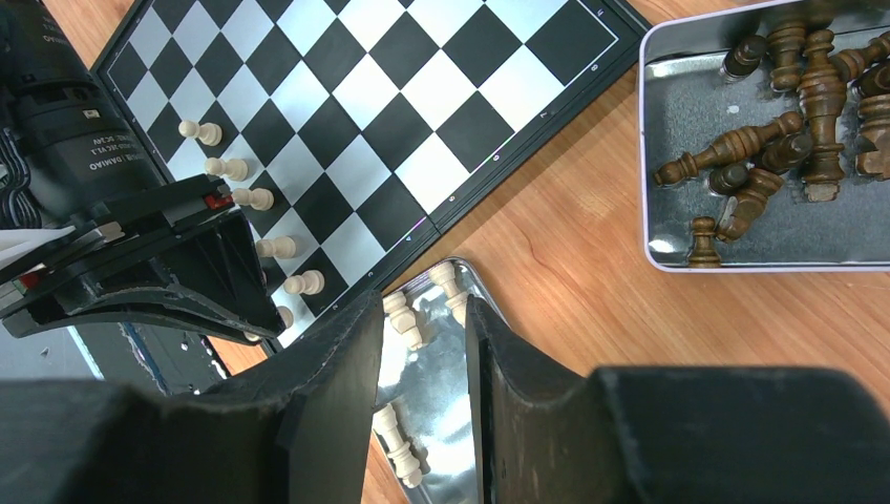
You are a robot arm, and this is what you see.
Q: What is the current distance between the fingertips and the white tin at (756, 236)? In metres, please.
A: 0.193
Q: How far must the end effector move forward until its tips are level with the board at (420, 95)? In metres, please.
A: 0.168
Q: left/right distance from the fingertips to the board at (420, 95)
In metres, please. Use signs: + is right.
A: -0.007
